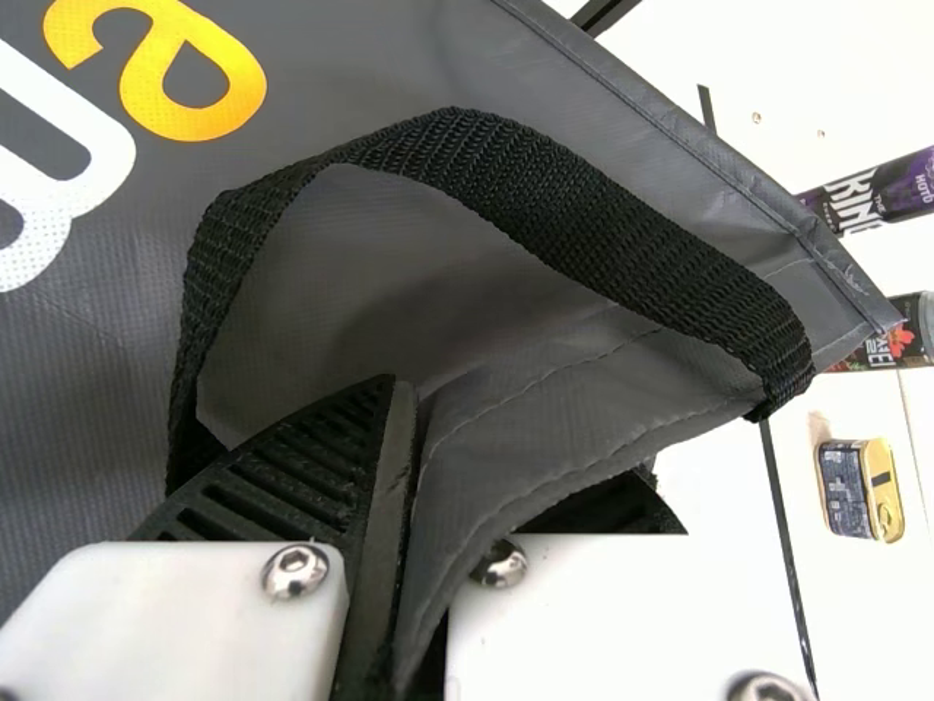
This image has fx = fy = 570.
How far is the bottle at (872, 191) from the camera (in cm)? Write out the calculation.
True size ≈ 4.9 cm
Edge pixels: (865, 171), (884, 222)
Size in pixels = √((884 - 865)² + (222 - 171)²) = 54 px
Depth = focal length × true size / size in pixels = 570 × 4.9 / 54 = 51.7 cm
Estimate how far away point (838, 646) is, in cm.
53.5
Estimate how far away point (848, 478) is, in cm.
54.1
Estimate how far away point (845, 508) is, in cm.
54.5
